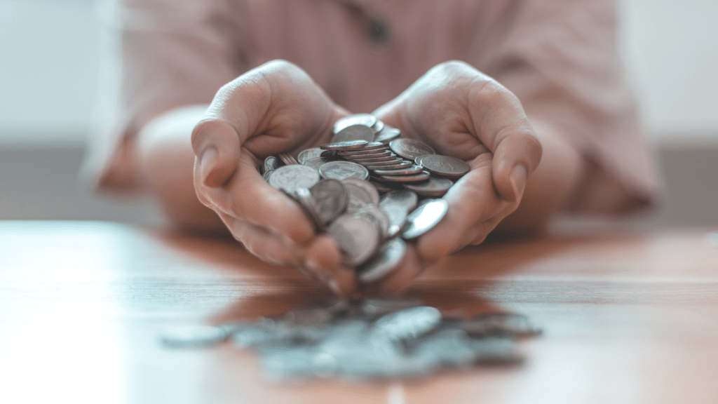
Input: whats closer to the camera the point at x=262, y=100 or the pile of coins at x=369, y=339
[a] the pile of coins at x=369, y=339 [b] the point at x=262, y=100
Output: a
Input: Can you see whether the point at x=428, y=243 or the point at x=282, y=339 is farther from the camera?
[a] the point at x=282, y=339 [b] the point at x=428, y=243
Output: b
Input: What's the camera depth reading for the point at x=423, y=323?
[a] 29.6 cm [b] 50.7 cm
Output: a
